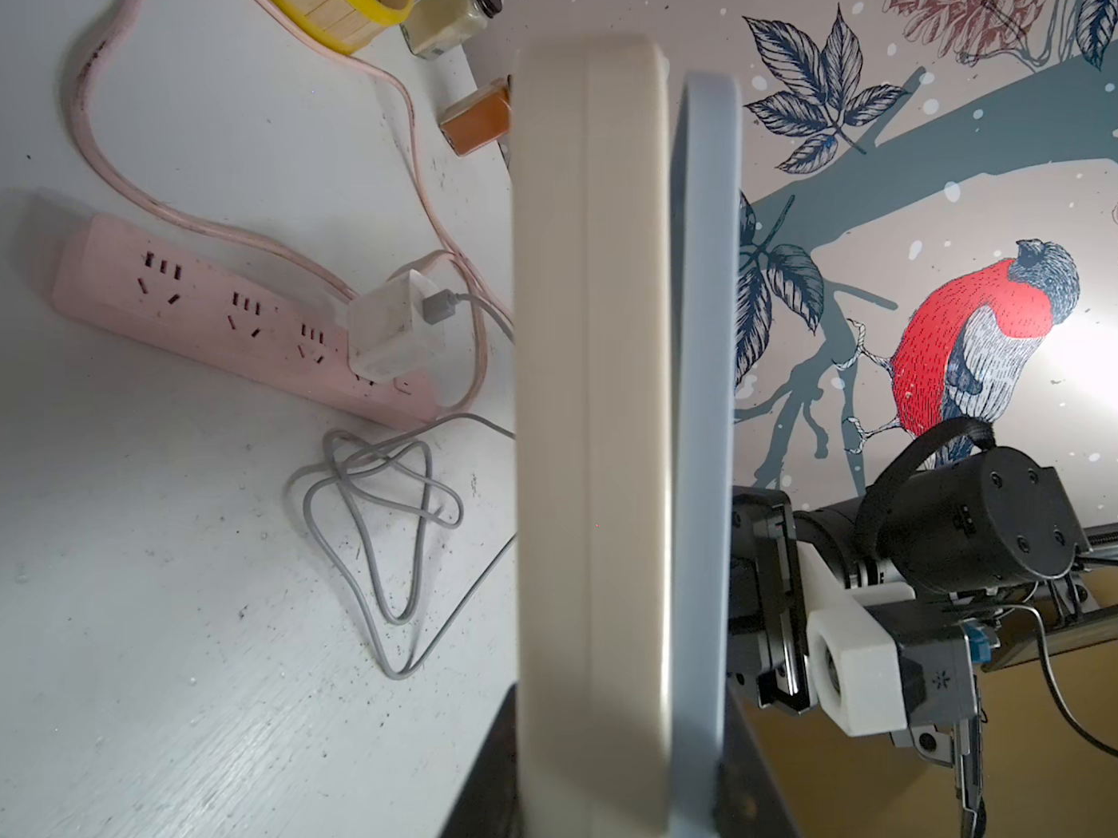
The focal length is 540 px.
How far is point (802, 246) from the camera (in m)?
0.77
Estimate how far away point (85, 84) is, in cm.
27.8
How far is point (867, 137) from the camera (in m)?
0.71
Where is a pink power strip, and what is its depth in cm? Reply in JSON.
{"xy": [214, 322], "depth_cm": 28.3}
